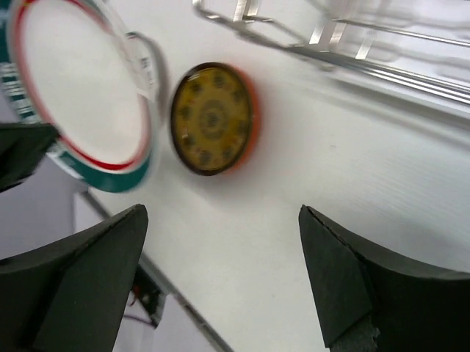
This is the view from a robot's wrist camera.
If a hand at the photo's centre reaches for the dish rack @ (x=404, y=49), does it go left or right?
right

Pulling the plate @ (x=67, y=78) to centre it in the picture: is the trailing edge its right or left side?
left

